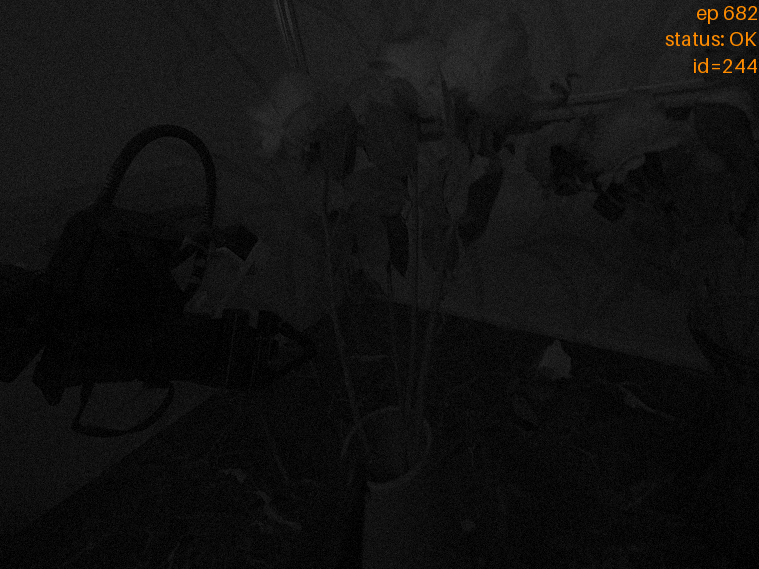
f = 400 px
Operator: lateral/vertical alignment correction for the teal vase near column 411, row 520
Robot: 0.0 in left and 7.8 in down.
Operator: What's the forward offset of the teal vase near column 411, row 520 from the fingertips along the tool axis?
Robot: Approximately 4.0 in.
